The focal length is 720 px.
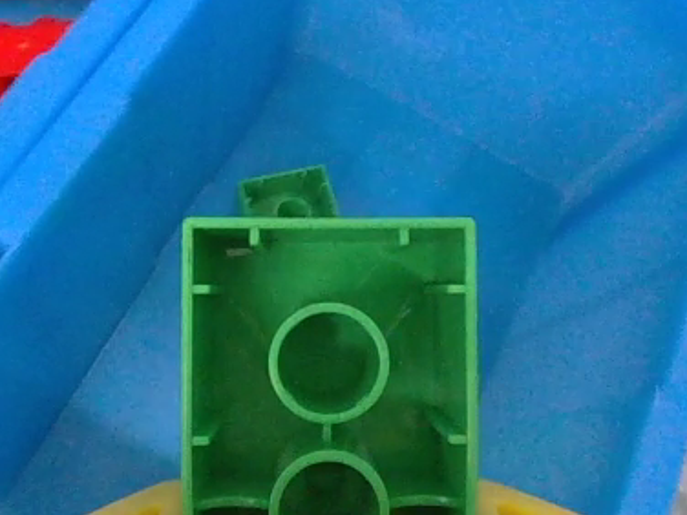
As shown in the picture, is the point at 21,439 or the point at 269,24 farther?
the point at 269,24

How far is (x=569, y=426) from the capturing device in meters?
0.185

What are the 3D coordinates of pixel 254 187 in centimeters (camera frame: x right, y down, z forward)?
(-3.1, -2.5, 24.9)

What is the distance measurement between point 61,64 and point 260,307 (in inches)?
3.84

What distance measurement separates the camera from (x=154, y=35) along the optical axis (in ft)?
0.521

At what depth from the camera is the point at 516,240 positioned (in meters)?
0.286

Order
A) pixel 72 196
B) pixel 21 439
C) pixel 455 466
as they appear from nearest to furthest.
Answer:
pixel 455 466, pixel 72 196, pixel 21 439

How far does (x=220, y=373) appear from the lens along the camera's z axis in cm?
8.3

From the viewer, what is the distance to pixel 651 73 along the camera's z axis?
0.223 m

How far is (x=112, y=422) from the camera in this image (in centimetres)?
23.3

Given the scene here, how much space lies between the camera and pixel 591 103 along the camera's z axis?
244 millimetres

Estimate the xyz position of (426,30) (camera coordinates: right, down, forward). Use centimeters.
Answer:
(2.9, -8.0, 25.1)

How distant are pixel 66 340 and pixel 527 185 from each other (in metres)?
0.187

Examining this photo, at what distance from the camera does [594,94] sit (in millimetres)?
241

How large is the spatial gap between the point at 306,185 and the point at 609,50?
108mm

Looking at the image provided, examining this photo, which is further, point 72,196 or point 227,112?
point 227,112

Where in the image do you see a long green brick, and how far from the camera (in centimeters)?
(329,399), 7.9 centimeters

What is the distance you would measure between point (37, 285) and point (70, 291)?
24 millimetres
